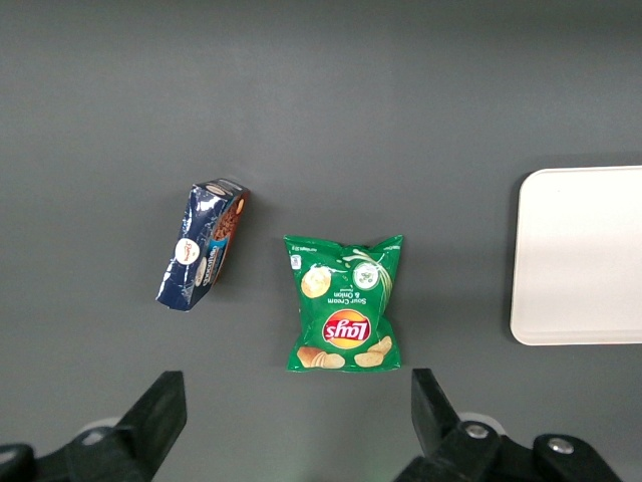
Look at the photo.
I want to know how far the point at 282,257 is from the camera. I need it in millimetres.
569 mm
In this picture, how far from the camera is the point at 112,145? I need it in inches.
20.8 in
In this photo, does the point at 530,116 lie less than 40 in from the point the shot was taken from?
yep
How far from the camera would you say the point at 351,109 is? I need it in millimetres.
519 mm
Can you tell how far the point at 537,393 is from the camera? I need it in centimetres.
60.9 cm
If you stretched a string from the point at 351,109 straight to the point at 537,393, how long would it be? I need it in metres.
0.518 m
